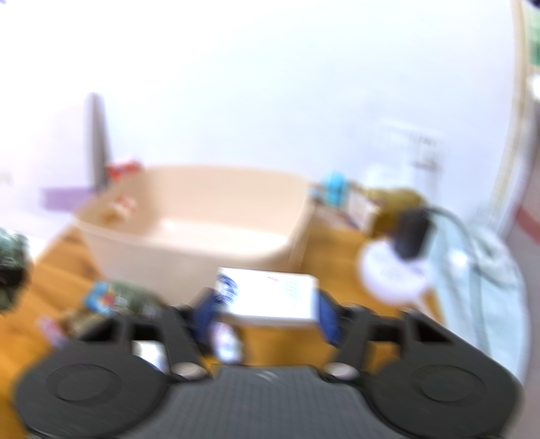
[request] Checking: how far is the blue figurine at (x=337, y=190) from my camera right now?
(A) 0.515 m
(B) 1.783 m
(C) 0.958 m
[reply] (A)
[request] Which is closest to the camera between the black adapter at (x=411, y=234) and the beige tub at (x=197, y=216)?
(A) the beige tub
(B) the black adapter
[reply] (B)
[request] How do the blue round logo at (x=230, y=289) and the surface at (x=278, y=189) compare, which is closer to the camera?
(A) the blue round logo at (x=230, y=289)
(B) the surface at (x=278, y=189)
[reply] (A)
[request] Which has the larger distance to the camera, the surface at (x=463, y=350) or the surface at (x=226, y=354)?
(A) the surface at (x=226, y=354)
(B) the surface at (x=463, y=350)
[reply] (A)
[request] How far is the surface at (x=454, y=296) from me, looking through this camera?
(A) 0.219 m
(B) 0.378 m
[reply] (B)
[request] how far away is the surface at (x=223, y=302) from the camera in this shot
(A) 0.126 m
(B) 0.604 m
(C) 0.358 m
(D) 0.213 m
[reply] (A)
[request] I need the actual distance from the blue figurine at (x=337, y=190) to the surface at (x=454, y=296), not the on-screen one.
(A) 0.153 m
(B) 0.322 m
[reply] (B)
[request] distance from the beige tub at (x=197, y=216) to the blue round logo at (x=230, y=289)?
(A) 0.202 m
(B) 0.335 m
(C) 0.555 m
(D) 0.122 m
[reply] (B)
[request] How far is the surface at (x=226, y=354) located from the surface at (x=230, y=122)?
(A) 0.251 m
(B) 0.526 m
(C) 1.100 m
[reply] (B)
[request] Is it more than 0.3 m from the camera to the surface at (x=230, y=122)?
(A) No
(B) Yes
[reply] (B)
